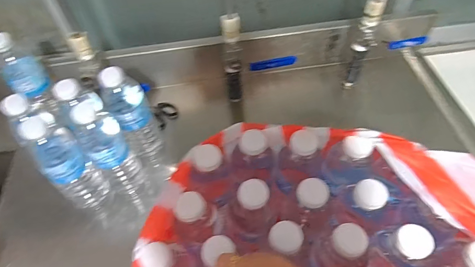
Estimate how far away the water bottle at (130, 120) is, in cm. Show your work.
Edges: (106, 67), (168, 175)
Physical span ≈ 21.6 cm
Span in pixels = sqrt((168 - 106)^2 + (175 - 67)^2) = 125 px
Focal length ≈ 320 px
Depth = focal length * physical span / span in pixels = 320 * 21.6 / 125 = 55.3 cm
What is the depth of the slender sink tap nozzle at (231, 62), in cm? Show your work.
Edges: (229, 14), (237, 102)
Physical span ≈ 16.8 cm
Span in pixels = sqrt((237 - 229)^2 + (102 - 14)^2) = 88 px
Depth = focal length * physical span / span in pixels = 320 * 16.8 / 88 = 61.1 cm
